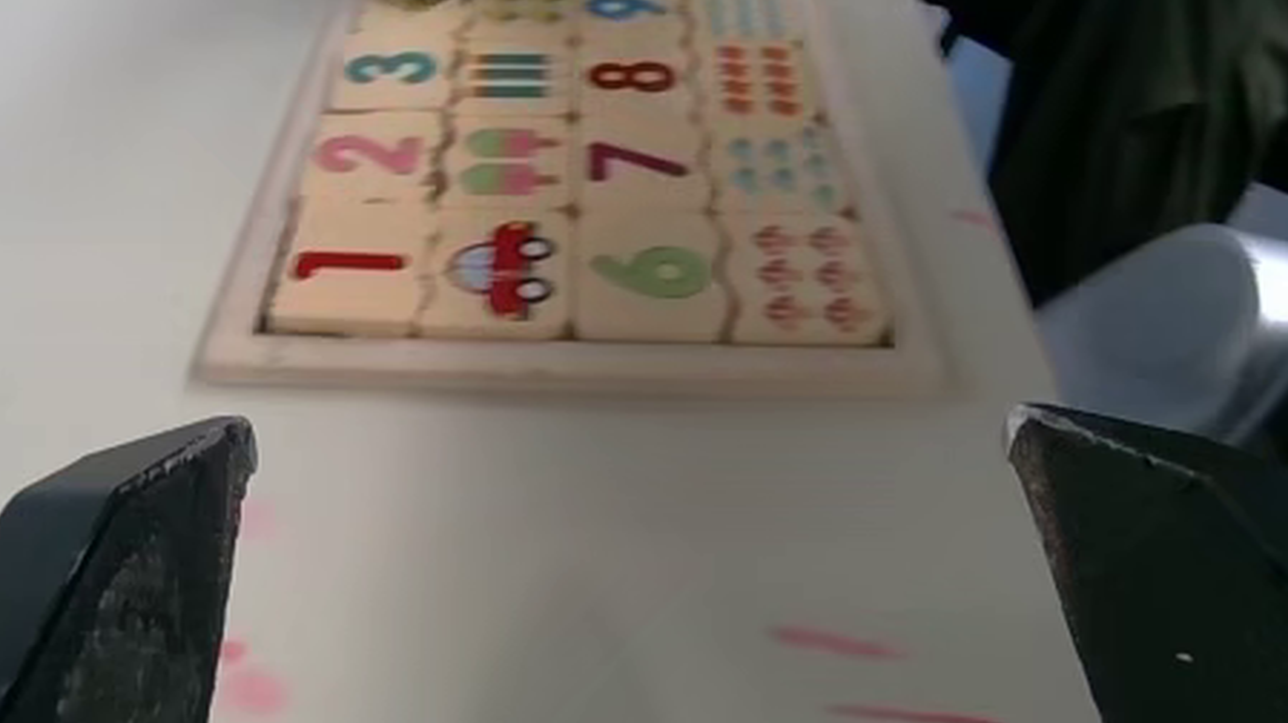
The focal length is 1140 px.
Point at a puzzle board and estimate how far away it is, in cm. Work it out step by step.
Position in the image: (580, 173)
Edges: (277, 152), (868, 162)
Apparent size = √((868 - 277)² + (162 - 152)²) = 591 px
Physical size ≈ 13.3 cm
Depth = focal length × physical size / apparent size = 1140 × 13.3 / 591 = 25.7 cm
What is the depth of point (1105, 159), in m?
0.809
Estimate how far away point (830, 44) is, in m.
0.295
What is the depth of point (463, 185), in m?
0.243
